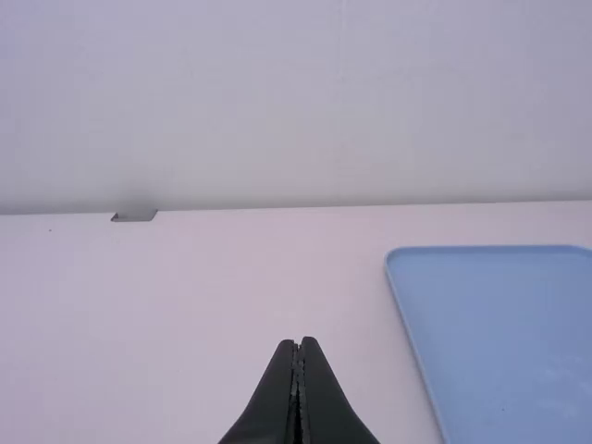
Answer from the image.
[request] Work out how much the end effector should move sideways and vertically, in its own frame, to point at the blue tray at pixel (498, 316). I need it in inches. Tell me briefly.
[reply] The gripper should go 8 in right and 7 in down.
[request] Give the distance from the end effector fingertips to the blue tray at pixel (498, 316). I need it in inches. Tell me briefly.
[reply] It's 14 in.
